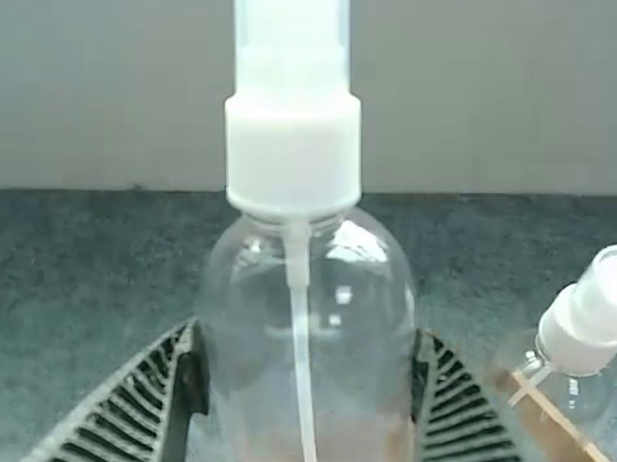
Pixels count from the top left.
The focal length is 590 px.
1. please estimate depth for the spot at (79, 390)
281 mm.
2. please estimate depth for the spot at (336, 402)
111 mm.
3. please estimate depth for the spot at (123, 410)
97 mm.
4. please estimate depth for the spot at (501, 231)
403 mm.
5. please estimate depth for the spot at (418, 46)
353 mm.
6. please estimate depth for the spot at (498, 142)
408 mm.
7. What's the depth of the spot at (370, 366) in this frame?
110 mm.
